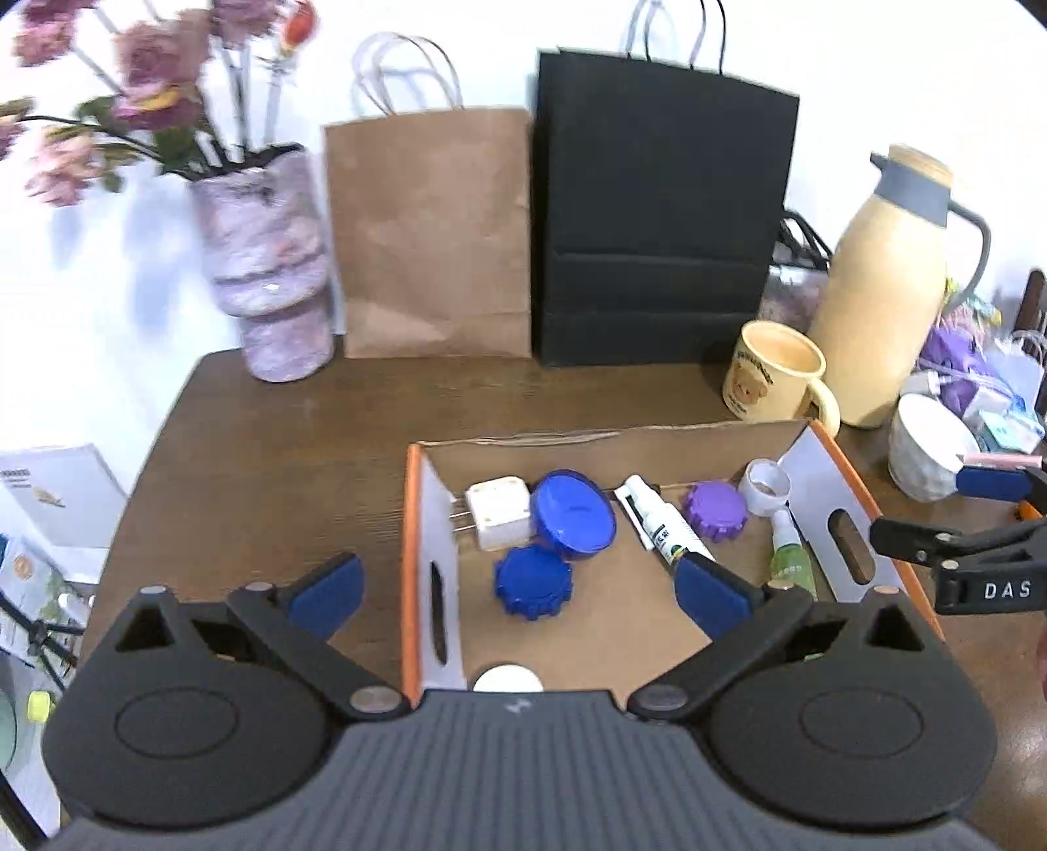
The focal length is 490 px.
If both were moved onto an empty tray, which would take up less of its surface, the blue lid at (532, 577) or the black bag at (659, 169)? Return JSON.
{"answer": "the blue lid"}
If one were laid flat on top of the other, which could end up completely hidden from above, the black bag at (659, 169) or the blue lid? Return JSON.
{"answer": "the blue lid"}
